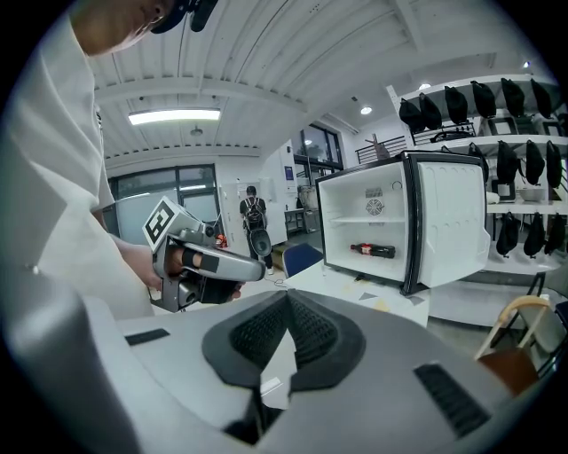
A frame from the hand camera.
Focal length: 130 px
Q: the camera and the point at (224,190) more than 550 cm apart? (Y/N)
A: N
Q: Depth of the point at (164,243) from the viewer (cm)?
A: 13.0 cm
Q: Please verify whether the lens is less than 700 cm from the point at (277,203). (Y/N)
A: Y
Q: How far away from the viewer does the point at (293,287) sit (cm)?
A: 57.7 cm
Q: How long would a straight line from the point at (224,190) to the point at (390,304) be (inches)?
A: 114.4 in
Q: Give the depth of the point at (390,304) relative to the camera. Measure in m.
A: 0.346 m
